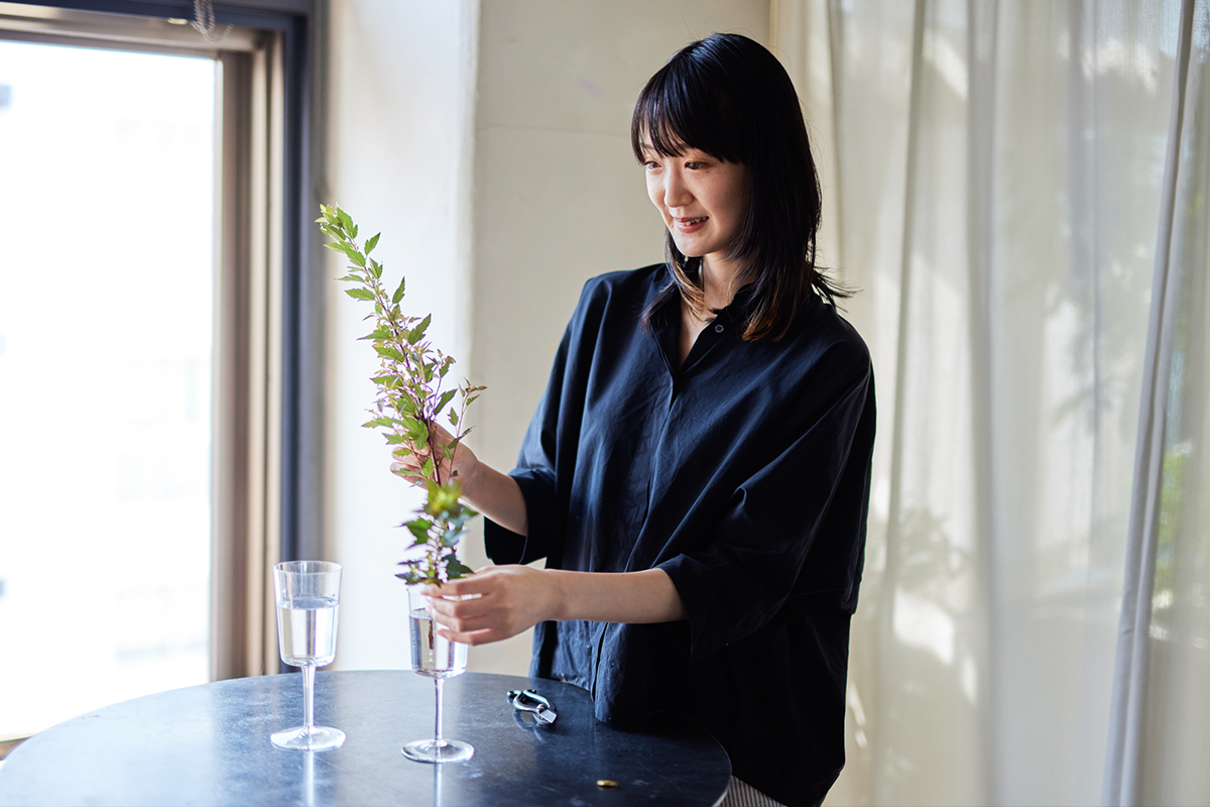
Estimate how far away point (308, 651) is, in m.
1.062
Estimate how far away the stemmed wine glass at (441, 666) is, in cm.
104.8
